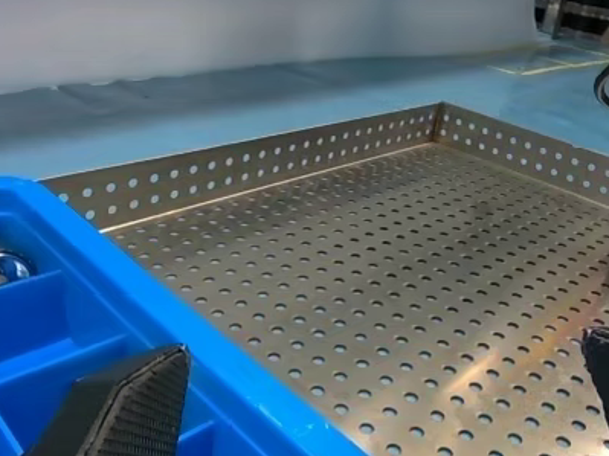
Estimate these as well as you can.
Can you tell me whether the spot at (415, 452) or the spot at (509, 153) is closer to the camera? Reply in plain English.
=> The spot at (415, 452).
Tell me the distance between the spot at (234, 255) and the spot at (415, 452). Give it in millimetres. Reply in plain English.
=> My estimate is 184 millimeters.
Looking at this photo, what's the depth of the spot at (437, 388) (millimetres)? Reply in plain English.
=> 287 millimeters from the camera.
